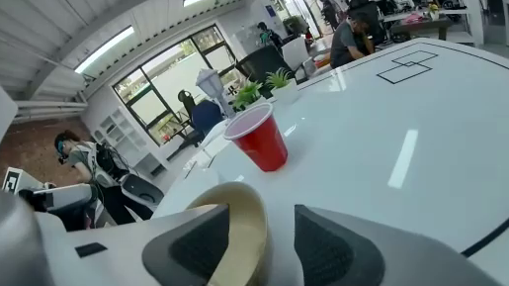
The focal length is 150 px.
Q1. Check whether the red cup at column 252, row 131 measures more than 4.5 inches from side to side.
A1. no

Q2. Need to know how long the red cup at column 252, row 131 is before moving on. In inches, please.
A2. roughly 3.6 inches

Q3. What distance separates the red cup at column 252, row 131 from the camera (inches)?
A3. roughly 6.6 inches

